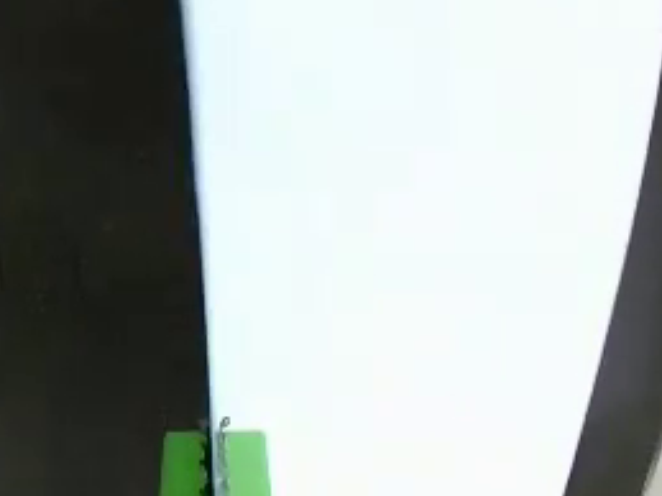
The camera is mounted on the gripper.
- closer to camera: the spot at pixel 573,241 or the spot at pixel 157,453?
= spot at pixel 157,453
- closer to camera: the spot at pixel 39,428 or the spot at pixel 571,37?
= spot at pixel 39,428
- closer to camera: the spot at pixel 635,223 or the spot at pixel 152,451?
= spot at pixel 152,451
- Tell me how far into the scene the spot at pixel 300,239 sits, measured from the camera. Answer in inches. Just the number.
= 8.0
